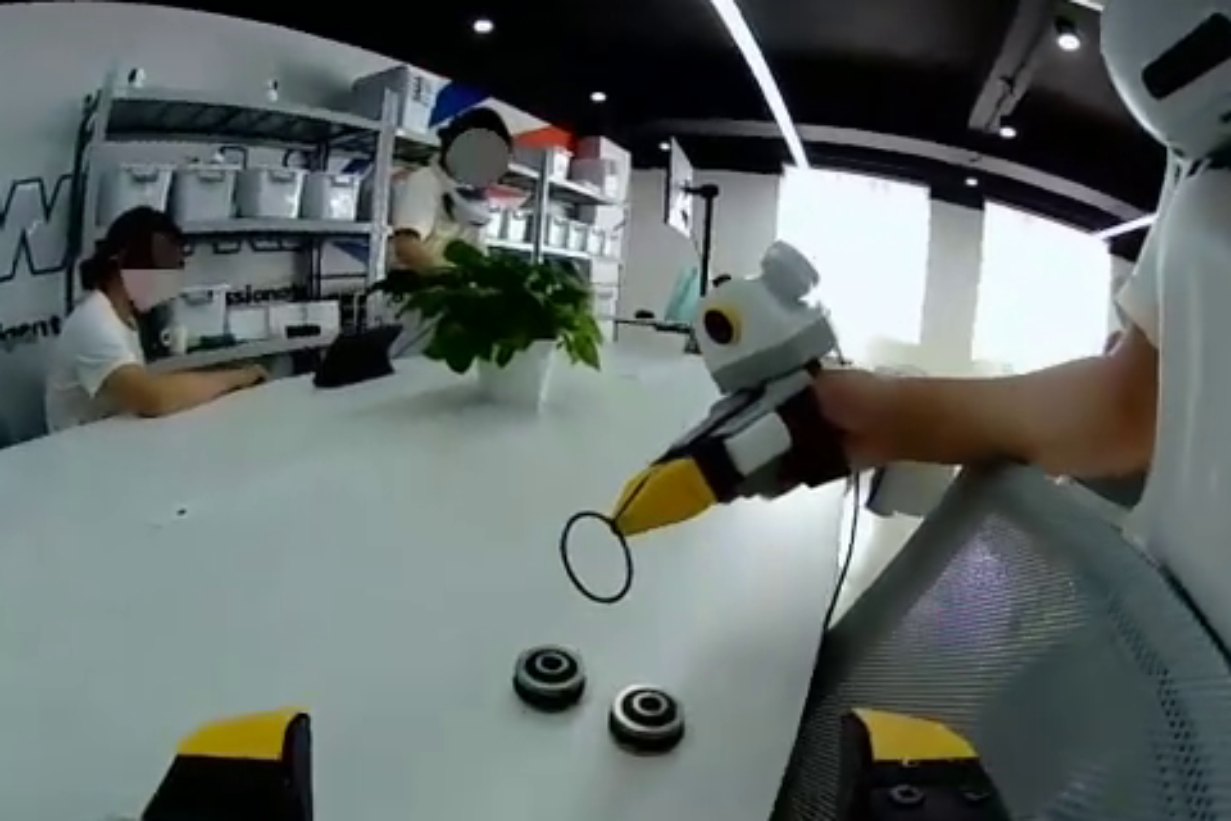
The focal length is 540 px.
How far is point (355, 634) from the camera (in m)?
0.34
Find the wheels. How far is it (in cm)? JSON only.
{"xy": [547, 673], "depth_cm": 29.9}
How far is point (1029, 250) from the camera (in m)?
3.90
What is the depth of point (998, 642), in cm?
21.6
